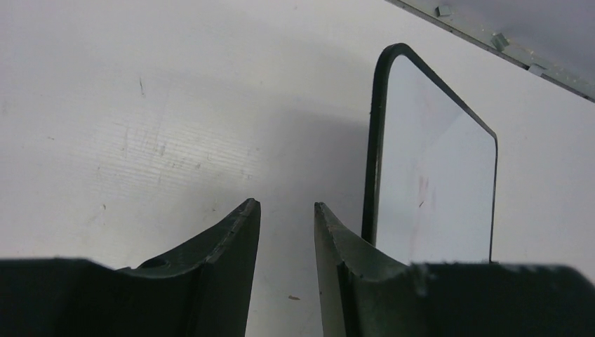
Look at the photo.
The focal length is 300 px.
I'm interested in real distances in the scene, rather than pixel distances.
How far is the spot at pixel (533, 111) from the spot at pixel (26, 63)? Roughly is fine. ~23 inches
does the spot at pixel (82, 71) sit closer to the lens than the spot at pixel (565, 265) does yes
Depth to the spot at pixel (26, 63), please. Roughly is fine. ~10 inches
